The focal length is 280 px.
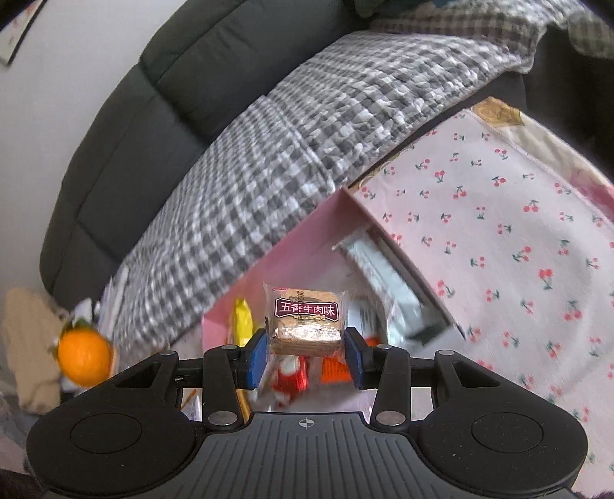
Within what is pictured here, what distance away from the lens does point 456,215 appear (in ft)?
0.782

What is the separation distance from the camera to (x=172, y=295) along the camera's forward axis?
1.411 ft

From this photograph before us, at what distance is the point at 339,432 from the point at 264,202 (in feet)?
1.103

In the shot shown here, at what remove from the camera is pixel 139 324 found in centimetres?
46.9

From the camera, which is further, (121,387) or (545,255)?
(545,255)

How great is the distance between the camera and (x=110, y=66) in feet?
2.152

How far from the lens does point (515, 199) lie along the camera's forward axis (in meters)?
0.201

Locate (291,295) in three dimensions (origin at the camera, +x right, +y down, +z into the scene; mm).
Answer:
(-8, 15, 137)

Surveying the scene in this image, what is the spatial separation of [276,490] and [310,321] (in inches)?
3.72

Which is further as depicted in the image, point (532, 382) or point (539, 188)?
point (539, 188)

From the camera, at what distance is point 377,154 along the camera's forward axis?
30.9 cm

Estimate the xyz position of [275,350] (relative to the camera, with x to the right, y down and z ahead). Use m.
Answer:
(-0.015, 0.039, 0.128)

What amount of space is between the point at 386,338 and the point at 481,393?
133mm

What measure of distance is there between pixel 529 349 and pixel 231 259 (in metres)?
0.357

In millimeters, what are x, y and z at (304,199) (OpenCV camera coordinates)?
(-4, -79, 340)

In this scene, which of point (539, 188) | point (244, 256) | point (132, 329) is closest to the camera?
point (539, 188)

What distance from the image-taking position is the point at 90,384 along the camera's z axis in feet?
1.042

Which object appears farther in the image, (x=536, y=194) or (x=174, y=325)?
(x=174, y=325)

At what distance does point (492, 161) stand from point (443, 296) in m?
0.150

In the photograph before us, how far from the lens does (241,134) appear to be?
586 mm

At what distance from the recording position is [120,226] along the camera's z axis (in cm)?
82.4

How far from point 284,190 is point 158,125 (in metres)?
0.629

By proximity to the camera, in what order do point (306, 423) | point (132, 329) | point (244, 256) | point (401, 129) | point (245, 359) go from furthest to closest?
point (132, 329)
point (244, 256)
point (401, 129)
point (245, 359)
point (306, 423)
